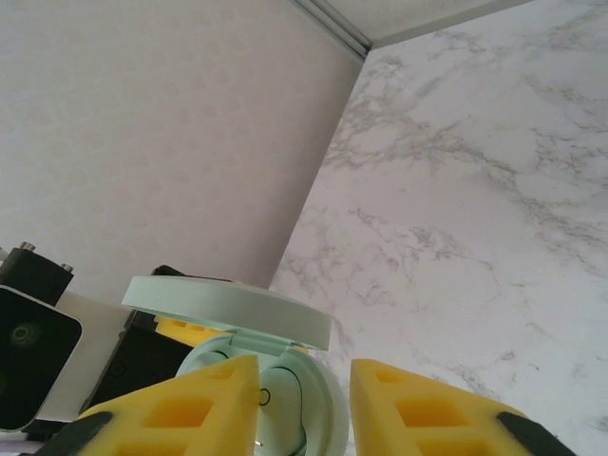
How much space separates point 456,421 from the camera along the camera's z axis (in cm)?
6.6

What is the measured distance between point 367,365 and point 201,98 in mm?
673

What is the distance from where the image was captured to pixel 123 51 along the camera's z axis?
1.931ft

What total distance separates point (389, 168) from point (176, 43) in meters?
0.421

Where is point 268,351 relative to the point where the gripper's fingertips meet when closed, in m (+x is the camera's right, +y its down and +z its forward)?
(-0.011, -0.001, 0.009)

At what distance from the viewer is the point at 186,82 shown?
0.650 m

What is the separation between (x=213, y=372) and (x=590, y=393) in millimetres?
353

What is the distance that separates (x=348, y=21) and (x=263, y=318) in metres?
0.814

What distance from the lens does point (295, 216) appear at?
824mm

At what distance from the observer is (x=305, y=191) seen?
0.823 m

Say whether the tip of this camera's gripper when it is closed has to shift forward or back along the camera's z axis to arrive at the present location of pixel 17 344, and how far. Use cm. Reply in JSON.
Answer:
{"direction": "forward", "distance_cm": 3.6}

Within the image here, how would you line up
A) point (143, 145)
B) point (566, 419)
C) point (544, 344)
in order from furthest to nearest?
point (143, 145) > point (544, 344) > point (566, 419)

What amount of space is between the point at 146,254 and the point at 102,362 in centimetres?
54.0

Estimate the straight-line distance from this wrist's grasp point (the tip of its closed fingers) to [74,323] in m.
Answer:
0.103

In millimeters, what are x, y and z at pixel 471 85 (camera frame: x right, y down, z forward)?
(231, -199, 513)

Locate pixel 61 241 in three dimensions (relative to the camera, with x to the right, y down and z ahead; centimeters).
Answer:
(-39.1, 2.2, 58.9)

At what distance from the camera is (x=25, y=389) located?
0.131m

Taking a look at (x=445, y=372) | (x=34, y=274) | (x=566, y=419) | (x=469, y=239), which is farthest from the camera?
(x=469, y=239)

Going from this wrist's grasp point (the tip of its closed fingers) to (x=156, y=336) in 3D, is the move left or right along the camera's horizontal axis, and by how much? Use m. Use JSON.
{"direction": "left", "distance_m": 0.068}

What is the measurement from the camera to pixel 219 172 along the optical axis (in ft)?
2.334

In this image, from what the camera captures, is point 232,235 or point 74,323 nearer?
point 74,323

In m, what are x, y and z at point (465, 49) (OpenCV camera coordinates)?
(0.236, -0.264, 0.546)

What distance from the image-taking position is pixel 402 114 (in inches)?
23.94

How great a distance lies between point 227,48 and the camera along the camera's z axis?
67.7cm

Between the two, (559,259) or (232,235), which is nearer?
(559,259)

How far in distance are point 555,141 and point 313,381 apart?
42.1 centimetres

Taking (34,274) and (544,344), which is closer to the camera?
(34,274)
